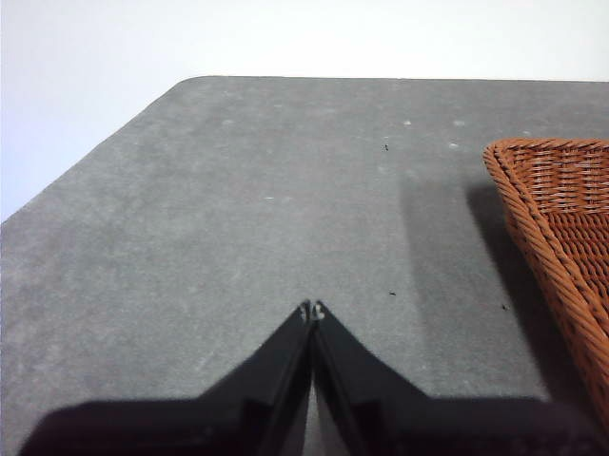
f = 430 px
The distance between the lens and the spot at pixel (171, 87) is 72.0 centimeters.
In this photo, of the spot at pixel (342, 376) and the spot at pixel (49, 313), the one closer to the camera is the spot at pixel (342, 376).
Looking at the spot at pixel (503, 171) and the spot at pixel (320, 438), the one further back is the spot at pixel (503, 171).
